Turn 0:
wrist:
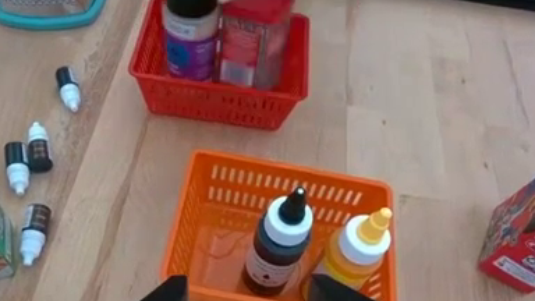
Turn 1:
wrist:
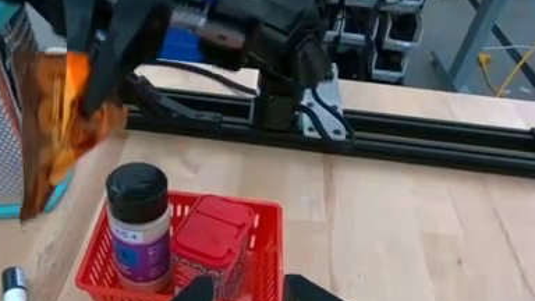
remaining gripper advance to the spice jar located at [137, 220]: 0.192 meters.
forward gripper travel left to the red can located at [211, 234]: 0.208 meters.
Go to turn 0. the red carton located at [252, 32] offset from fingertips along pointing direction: 0.299 meters.
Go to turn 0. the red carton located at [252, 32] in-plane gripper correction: Right: 0.030 meters, up: 0.067 meters.
